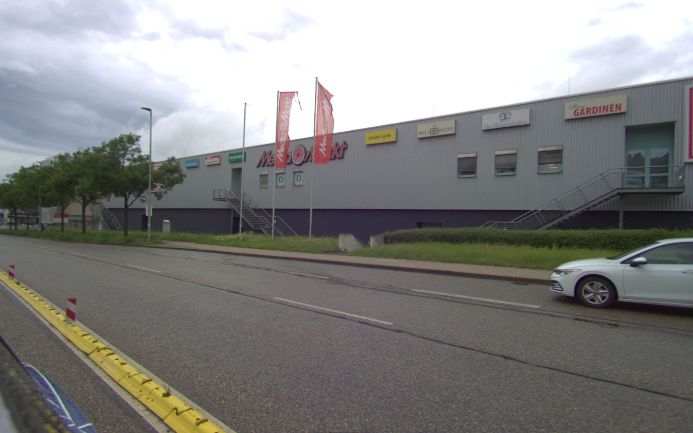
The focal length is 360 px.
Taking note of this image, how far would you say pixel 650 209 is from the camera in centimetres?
1995

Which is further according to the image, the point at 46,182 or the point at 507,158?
the point at 46,182

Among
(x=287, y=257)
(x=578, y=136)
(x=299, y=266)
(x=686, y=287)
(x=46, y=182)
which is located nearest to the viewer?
(x=686, y=287)

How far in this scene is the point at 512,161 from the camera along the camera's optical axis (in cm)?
2722

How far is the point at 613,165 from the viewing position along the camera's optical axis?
21.0 meters

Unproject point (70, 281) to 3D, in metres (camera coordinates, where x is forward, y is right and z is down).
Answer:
(9.50, -7.14, 1.69)

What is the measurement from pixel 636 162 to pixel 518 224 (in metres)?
7.23

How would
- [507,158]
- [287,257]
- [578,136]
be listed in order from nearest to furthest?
[287,257]
[578,136]
[507,158]

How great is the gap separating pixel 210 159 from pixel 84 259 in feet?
104

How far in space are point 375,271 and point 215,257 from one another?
9749 mm

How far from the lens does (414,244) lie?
756 inches

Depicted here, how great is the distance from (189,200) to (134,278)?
42.0 metres

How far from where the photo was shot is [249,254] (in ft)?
64.3

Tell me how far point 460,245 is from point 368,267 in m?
5.39

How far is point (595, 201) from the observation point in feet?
70.7

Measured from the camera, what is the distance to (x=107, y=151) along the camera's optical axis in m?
30.6

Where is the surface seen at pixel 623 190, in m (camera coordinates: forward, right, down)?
(18.82, 14.75, -1.26)

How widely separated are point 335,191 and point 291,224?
6688mm

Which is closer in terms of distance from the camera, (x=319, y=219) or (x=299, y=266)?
(x=299, y=266)

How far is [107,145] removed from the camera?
30260 mm

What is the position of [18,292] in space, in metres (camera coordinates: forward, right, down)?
(7.56, -6.76, 1.56)

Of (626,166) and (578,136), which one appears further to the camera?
(578,136)

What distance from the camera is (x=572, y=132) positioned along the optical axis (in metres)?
22.3
